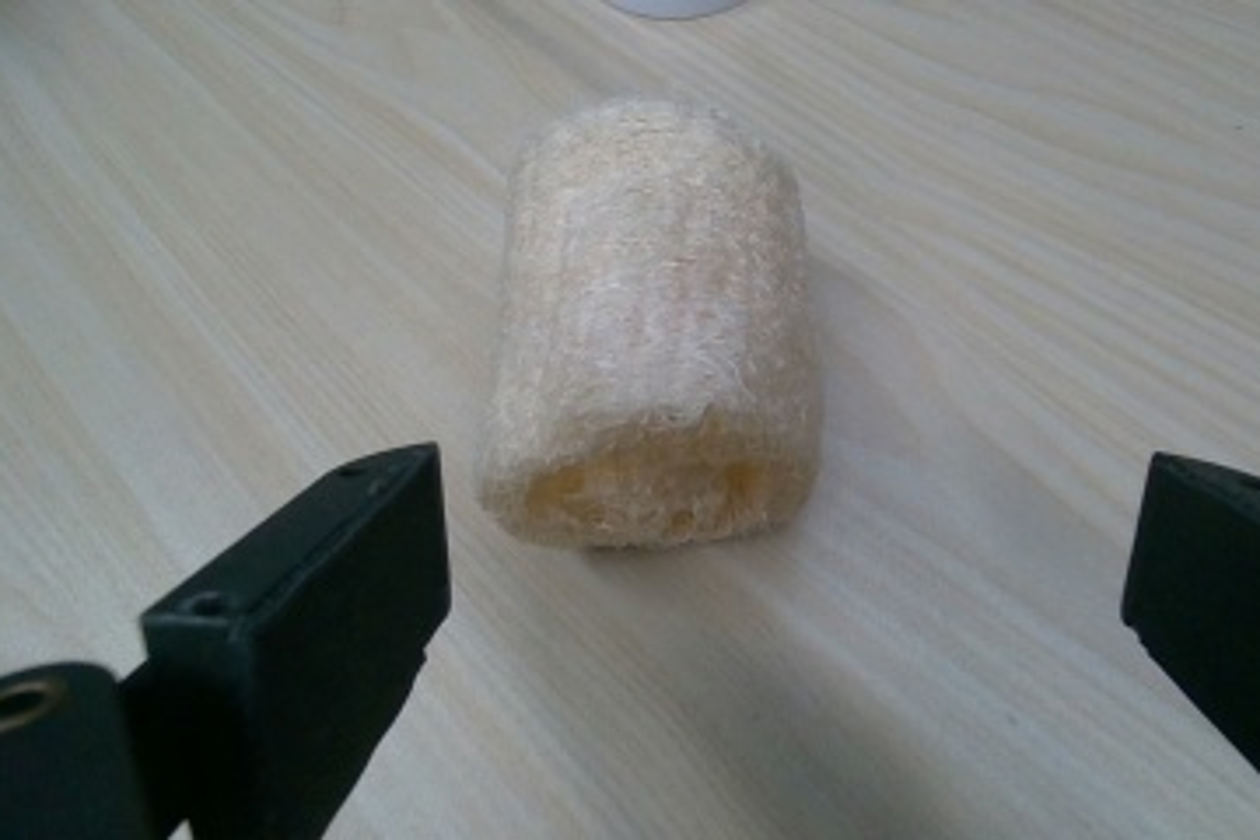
Q1. I'm curious how wide the loofah near (656, 411) is.
A1. 5.5 cm.

Q2. Estimate how far from the lens the loofah near (656, 411) is.
A2. 11.2 cm.

Q3. length the loofah near (656, 411) please
A3. 8.5 cm.

